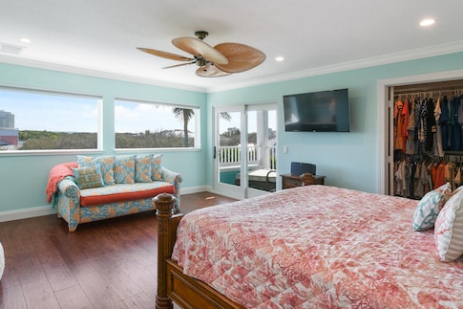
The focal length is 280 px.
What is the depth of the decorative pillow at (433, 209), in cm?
157.2
